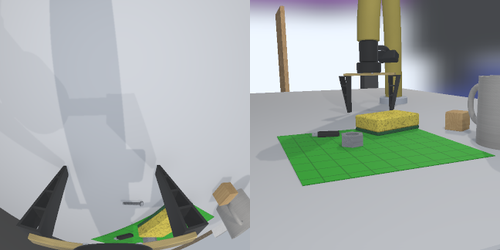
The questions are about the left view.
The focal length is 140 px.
> How big is the sideways gap from the hand to the plug, and which way? I need it in centimetres.
Should be 2.7cm to the right.
> How far should the end effector advance along its axis to be level with the plug? I need it in centimetres.
The plug is 0.5cm ahead.
